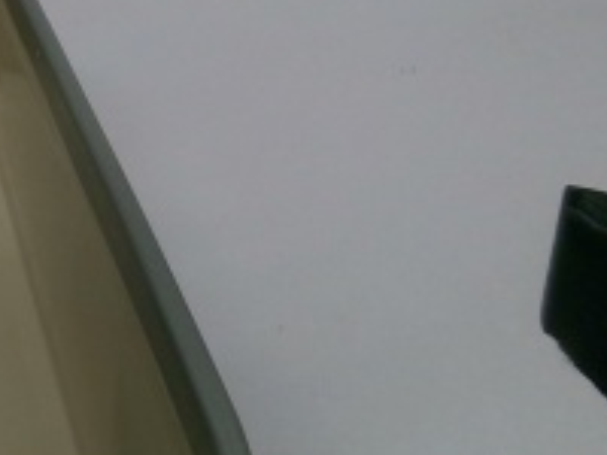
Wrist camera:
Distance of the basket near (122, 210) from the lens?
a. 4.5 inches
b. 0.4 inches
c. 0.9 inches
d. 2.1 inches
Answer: a.
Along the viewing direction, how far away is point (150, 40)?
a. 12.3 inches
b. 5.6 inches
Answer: a.
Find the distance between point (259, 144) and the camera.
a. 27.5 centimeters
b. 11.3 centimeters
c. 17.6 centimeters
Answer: a.
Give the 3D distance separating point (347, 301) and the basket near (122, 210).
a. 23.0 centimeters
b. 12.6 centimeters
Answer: b.
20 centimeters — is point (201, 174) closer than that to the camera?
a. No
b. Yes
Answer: a.
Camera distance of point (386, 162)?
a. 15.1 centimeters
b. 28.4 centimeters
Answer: b.
